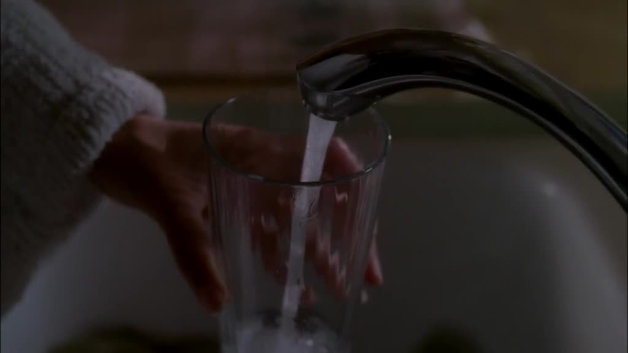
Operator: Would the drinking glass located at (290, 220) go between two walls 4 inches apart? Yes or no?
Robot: Yes.
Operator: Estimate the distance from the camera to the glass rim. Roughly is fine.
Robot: 17 inches.
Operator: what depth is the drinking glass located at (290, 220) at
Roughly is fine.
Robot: 18 inches.
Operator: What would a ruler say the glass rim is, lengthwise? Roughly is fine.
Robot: 3 inches.
